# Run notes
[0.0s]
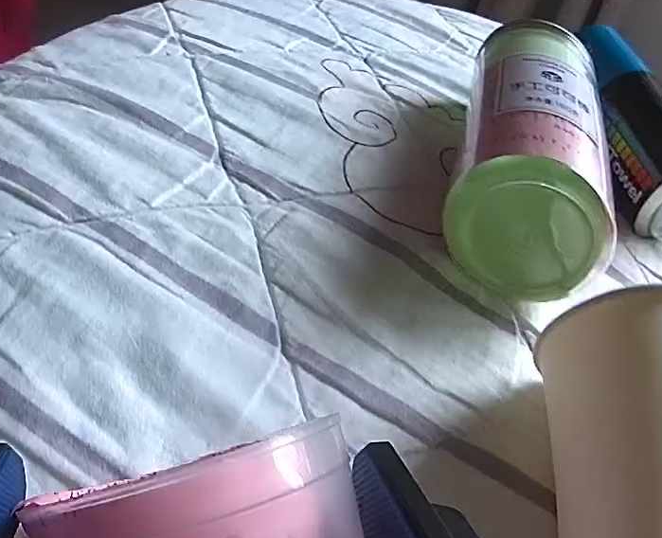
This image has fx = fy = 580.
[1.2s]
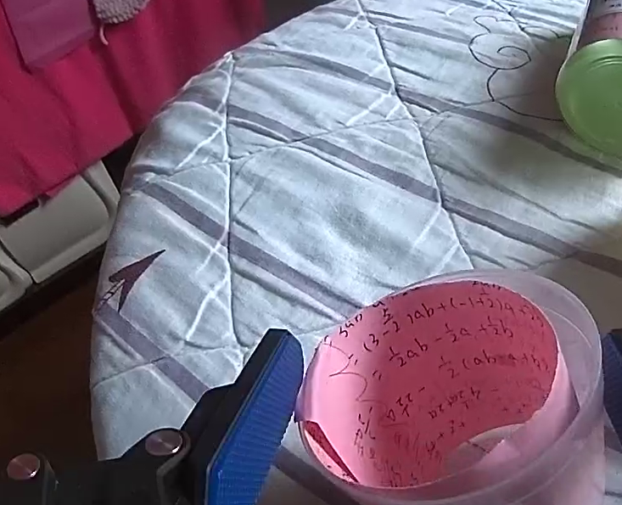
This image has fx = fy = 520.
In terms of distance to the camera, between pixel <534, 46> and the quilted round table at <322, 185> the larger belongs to pixel <534, 46>.
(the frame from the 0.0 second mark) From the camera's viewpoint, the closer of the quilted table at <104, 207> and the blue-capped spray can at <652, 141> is the quilted table.
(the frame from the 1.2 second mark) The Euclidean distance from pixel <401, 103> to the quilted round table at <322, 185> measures 7.4 cm.
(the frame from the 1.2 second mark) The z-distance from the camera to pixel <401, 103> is 27.4 cm.
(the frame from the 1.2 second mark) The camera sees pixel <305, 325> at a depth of 19.8 cm.
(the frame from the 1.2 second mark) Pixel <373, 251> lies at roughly 21.4 cm from the camera.
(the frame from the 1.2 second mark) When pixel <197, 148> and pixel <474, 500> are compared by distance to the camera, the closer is pixel <474, 500>.
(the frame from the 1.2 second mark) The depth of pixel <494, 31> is 31.0 cm.
